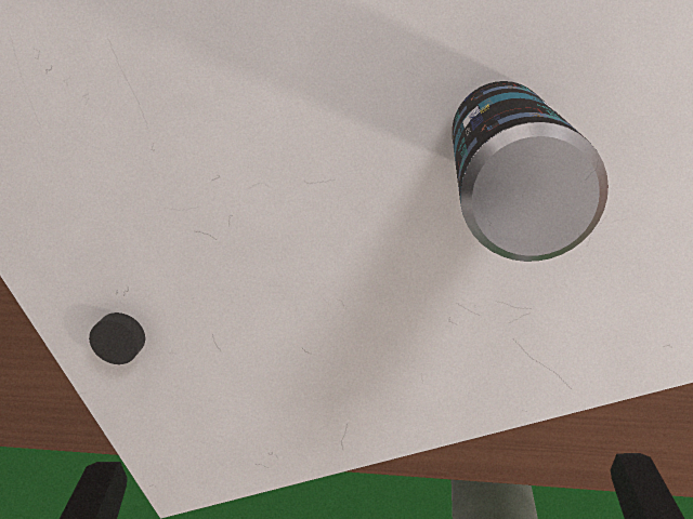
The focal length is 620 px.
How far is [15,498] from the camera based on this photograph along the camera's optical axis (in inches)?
64.54

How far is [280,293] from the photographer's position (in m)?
0.40

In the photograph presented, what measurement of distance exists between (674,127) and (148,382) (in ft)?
1.23

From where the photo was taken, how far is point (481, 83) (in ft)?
1.10

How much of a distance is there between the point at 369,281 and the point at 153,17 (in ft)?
0.65

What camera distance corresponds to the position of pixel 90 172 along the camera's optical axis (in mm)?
386

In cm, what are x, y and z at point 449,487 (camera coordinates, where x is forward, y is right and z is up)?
(144.2, 24.4, -53.6)

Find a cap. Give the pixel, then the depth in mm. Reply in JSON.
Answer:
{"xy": [117, 338], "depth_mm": 417}

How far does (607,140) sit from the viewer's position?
1.106 ft

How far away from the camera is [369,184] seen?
1.199ft

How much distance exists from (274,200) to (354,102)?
0.254ft

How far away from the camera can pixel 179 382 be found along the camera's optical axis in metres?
0.44

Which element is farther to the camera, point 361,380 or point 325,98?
point 361,380

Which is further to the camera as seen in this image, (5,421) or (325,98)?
(5,421)

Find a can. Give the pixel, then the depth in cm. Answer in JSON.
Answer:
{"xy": [525, 174], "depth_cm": 21.8}

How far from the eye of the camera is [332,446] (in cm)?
44.4

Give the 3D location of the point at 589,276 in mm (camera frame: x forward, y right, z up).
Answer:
(369, 148, -10)

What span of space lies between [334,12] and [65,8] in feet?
0.50
